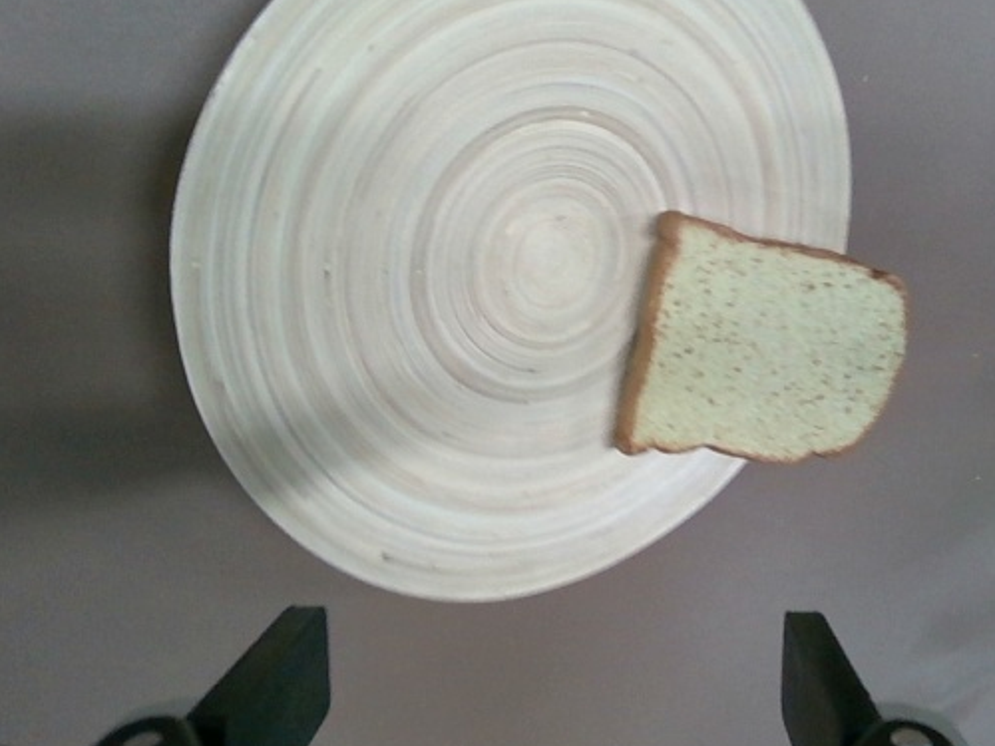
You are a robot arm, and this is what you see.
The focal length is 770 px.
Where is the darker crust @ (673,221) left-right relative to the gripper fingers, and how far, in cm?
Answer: 4.0cm to the right
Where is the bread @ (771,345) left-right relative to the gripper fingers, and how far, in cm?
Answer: 8.9cm to the right
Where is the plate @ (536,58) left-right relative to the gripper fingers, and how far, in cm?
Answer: 1.7cm to the left
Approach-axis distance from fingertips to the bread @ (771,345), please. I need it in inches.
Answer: 8.4in
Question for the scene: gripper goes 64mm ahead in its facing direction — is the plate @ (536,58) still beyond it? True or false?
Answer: true
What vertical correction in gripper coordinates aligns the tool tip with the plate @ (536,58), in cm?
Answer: 15.7cm up
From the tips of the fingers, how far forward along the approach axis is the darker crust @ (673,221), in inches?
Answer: 7.6in
